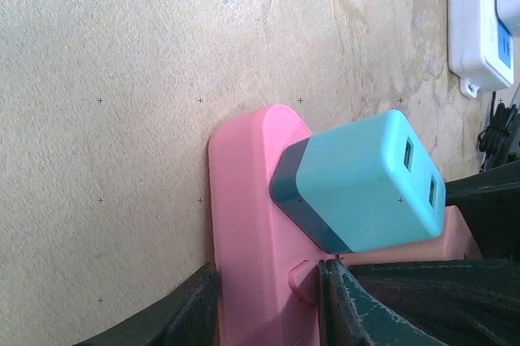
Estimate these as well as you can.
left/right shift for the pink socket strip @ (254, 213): Left by 0.6cm.
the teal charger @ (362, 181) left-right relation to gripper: Right.
